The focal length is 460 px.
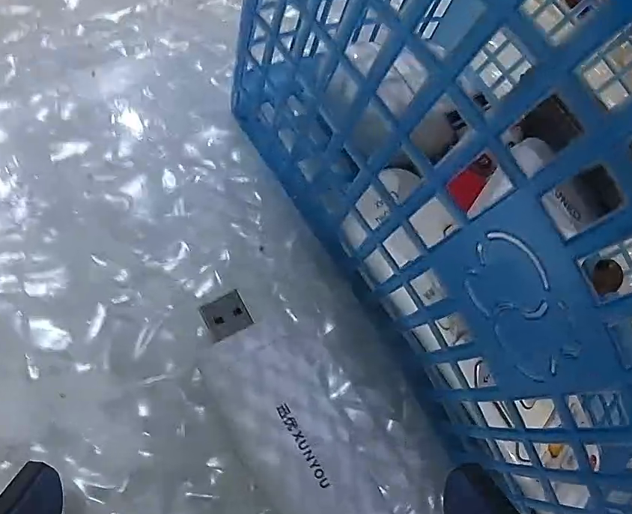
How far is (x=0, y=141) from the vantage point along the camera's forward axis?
0.416ft

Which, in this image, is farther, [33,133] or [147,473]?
[33,133]

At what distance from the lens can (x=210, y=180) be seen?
0.482 feet

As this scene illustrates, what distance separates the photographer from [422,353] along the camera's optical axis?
12.7cm

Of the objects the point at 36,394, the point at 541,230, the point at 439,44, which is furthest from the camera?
the point at 439,44

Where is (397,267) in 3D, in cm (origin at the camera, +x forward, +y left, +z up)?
(11.6, -2.1, -0.2)

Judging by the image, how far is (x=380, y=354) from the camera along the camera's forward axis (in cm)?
14.4

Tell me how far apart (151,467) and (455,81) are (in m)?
0.114

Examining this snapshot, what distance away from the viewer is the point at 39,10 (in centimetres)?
15.4

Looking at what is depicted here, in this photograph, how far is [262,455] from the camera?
0.115 meters

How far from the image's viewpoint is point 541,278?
73 millimetres

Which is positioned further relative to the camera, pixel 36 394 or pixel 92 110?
pixel 92 110

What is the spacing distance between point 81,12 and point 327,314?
0.163 metres

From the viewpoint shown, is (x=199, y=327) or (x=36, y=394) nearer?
(x=36, y=394)

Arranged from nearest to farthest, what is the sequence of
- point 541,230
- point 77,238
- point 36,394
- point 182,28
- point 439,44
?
point 541,230
point 36,394
point 77,238
point 182,28
point 439,44

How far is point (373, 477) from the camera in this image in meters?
0.125

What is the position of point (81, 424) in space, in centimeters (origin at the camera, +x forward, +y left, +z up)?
(10.5, 6.2, -4.3)

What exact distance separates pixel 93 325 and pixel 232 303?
1.61 inches

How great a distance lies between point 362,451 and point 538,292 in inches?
3.09

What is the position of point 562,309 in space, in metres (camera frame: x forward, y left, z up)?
(0.072, -0.043, -0.007)

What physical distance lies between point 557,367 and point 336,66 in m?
0.078

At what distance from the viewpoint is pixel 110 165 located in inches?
5.40

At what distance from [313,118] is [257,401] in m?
0.078
